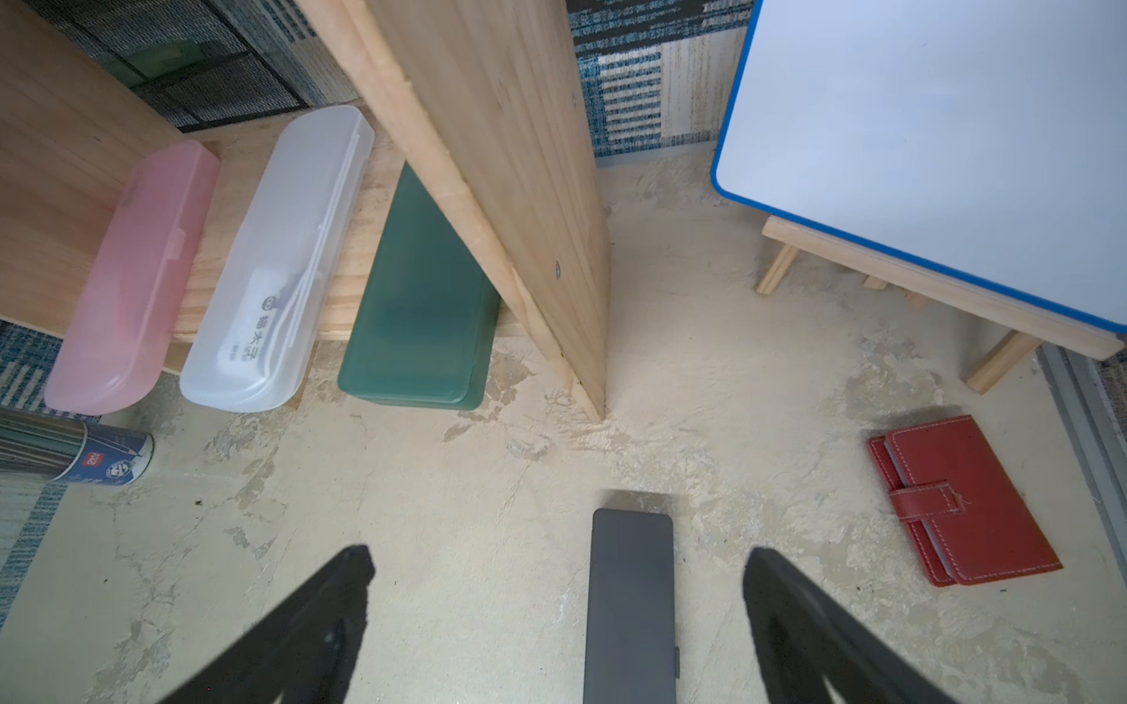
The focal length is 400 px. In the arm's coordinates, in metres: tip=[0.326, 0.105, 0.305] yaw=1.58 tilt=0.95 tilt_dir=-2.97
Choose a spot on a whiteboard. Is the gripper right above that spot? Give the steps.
Whiteboard: at (925, 128)
Spot straight below the gripper: (630, 569)
Gap right in the image ≈ 0.219 m
Gap up in the image ≈ 0.240 m
Image right, in the arm's axes = (cos(yaw), sin(yaw)) = (cos(1.58), sin(1.58)) = (-0.009, 1.000)
Image up, in the arm's axes = (-sin(yaw), cos(yaw)) = (-1.000, -0.009)
Move = gap right × image right + gap up × image up = 0.219 × (-0.009, 1.000) + 0.240 × (-1.000, -0.009) = (-0.242, 0.217) m
Target = tip + move = (0.326, 0.105) + (-0.242, 0.217) = (0.084, 0.322) m
Length of the move = √((-0.242)² + 0.217²) = 0.325 m
Lined up (within 0.02 m)? 0.325 ≥ 0.02, so no
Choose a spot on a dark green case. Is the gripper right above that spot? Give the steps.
Dark green case: at (420, 345)
Spot straight below the gripper: (630, 569)
Gap right in the image ≈ -0.085 m
Gap up in the image ≈ 0.095 m
Image right, in the arm's axes = (cos(yaw), sin(yaw)) = (cos(1.58), sin(1.58)) = (-0.009, 1.000)
Image up, in the arm's axes = (-sin(yaw), cos(yaw)) = (-1.000, -0.009)
Move = gap right × image right + gap up × image up = -0.085 × (-0.009, 1.000) + 0.095 × (-1.000, -0.009) = (-0.094, -0.086) m
Target = tip + move = (0.326, 0.105) + (-0.094, -0.086) = (0.232, 0.019) m
Length of the move = √((-0.094)² + (-0.086)²) = 0.127 m
Lined up (within 0.02 m)? 0.127 ≥ 0.02, so no
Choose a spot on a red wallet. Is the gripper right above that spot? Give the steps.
Red wallet: at (980, 541)
Spot straight below the gripper: (630, 569)
Gap right in the image ≈ 0.251 m
Gap up in the image ≈ 0.019 m
Image right, in the arm's axes = (cos(yaw), sin(yaw)) = (cos(1.58), sin(1.58)) = (-0.009, 1.000)
Image up, in the arm's axes = (-sin(yaw), cos(yaw)) = (-1.000, -0.009)
Move = gap right × image right + gap up × image up = 0.251 × (-0.009, 1.000) + 0.019 × (-1.000, -0.009) = (-0.021, 0.251) m
Target = tip + move = (0.326, 0.105) + (-0.021, 0.251) = (0.305, 0.356) m
Length of the move = √((-0.021)² + 0.251²) = 0.252 m
Lined up (within 0.02 m)? 0.252 ≥ 0.02, so no
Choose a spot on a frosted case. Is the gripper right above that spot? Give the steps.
Frosted case: at (248, 358)
Spot straight below the gripper: (630, 569)
Gap right in the image ≈ -0.197 m
Gap up in the image ≈ 0.101 m
Image right, in the arm's axes = (cos(yaw), sin(yaw)) = (cos(1.58), sin(1.58)) = (-0.009, 1.000)
Image up, in the arm's axes = (-sin(yaw), cos(yaw)) = (-1.000, -0.009)
Move = gap right × image right + gap up × image up = -0.197 × (-0.009, 1.000) + 0.101 × (-1.000, -0.009) = (-0.099, -0.198) m
Target = tip + move = (0.326, 0.105) + (-0.099, -0.198) = (0.227, -0.093) m
Length of the move = √((-0.099)² + (-0.198)²) = 0.221 m
Lined up (within 0.02 m)? 0.221 ≥ 0.02, so no
